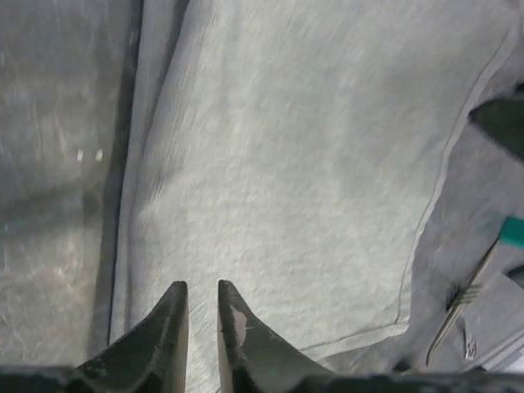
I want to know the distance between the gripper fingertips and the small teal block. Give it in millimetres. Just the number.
437
